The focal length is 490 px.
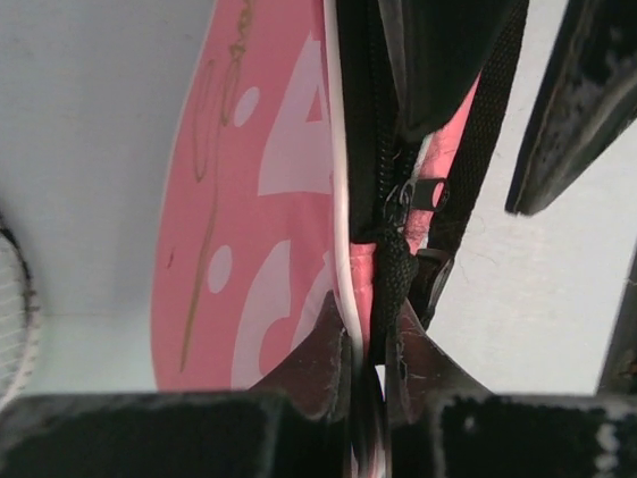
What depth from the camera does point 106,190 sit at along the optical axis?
0.326m

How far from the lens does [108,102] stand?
318 mm

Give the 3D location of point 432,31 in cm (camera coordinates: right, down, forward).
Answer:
(1.7, -3.2, 7.3)

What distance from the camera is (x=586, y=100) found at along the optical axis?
57 mm

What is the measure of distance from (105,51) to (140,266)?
134mm

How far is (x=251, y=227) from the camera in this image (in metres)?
0.193

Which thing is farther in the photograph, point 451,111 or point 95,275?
point 95,275

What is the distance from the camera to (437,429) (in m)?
0.032

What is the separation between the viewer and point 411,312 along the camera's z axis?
0.383 feet

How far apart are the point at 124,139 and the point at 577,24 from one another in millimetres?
310

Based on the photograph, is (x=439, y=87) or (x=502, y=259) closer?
(x=439, y=87)

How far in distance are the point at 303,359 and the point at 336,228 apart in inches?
1.09

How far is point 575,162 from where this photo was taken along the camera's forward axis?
0.224 ft

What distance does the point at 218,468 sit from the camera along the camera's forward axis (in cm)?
3.2

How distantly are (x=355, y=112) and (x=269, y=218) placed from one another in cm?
8.7

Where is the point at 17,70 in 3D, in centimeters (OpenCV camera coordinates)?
(-18.1, -10.2, 32.0)

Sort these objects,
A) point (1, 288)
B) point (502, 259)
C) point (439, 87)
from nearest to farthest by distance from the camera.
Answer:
point (439, 87) < point (502, 259) < point (1, 288)

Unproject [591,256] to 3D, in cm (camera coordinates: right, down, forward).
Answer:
(18.5, 1.2, 31.1)

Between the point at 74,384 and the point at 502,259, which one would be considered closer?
the point at 502,259

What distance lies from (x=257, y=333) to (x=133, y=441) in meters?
0.138

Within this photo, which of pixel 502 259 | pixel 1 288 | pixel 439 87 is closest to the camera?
pixel 439 87

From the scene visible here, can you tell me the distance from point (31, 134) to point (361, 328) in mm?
298

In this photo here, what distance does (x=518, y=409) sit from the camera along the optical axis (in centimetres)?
3.2
